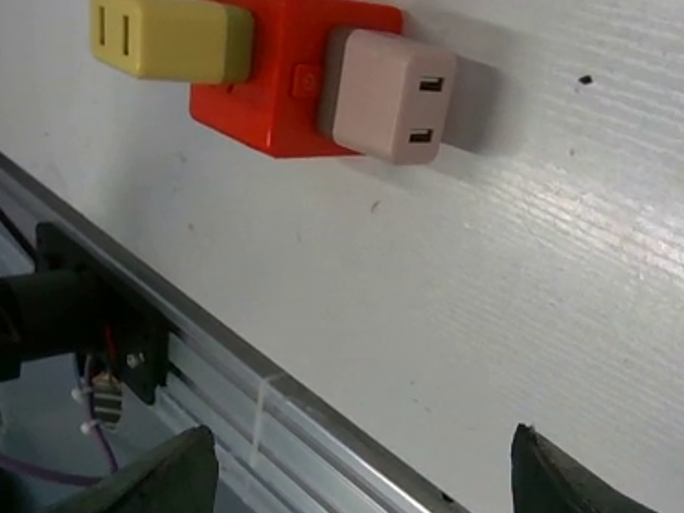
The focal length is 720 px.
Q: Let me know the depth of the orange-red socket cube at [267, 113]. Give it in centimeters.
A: The orange-red socket cube at [267, 113] lies at roughly 26.5 cm from the camera.
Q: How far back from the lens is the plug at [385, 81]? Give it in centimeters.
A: The camera sees the plug at [385, 81] at a depth of 24.7 cm.
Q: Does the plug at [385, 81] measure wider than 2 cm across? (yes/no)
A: yes
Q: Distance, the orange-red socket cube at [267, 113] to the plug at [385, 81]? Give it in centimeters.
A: Straight-line distance, the orange-red socket cube at [267, 113] to the plug at [385, 81]: 4.7 cm.
